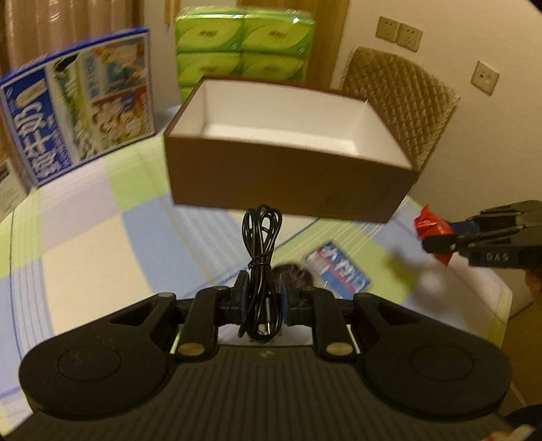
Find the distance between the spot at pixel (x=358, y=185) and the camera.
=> 13.0 in.
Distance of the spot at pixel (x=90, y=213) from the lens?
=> 13.0 in.
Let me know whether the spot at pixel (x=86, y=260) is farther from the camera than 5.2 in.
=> Yes.
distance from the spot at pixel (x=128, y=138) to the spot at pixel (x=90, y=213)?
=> 7.4 in.
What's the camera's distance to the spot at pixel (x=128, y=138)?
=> 17.4 in.
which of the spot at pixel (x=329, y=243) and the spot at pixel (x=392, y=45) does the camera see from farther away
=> The spot at pixel (x=392, y=45).
